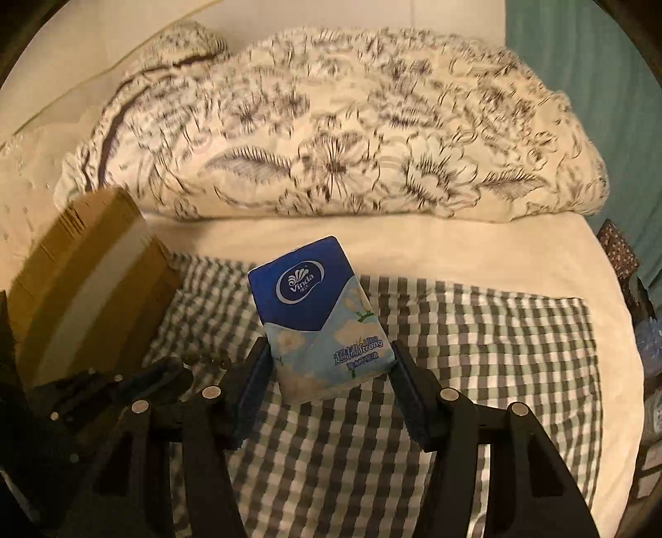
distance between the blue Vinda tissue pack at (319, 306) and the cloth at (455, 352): 0.14 meters.
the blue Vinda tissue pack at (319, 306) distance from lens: 0.11 meters.
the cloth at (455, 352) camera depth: 0.19 meters.
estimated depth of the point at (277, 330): 0.11 meters.
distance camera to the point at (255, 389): 0.08 meters.
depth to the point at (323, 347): 0.11 meters.
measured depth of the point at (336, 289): 0.12 meters.
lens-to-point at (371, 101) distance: 0.27 meters.
